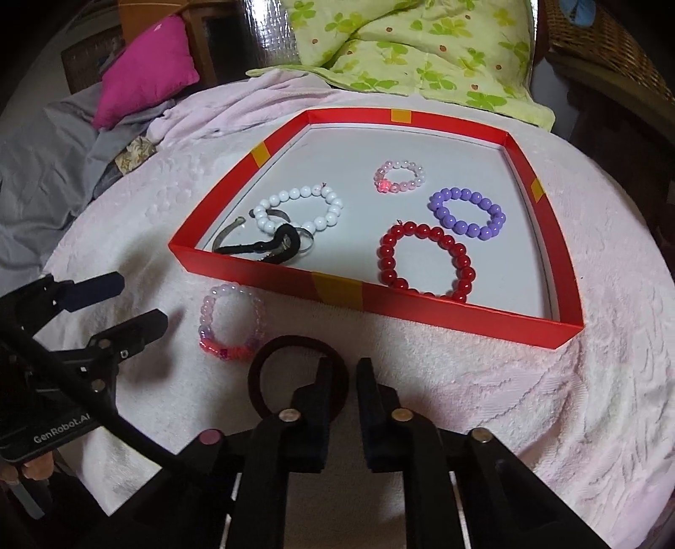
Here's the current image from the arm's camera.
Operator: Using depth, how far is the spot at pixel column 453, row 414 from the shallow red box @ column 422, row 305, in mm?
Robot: approx. 57 mm
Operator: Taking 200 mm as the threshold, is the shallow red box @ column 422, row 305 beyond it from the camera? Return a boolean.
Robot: false
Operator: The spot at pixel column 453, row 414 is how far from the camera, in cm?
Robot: approx. 10.9 cm
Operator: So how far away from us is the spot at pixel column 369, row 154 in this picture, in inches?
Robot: approx. 9.2 in
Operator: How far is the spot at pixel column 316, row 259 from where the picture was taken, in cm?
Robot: approx. 16.4 cm
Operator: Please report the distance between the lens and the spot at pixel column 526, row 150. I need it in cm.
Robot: approx. 27.0 cm
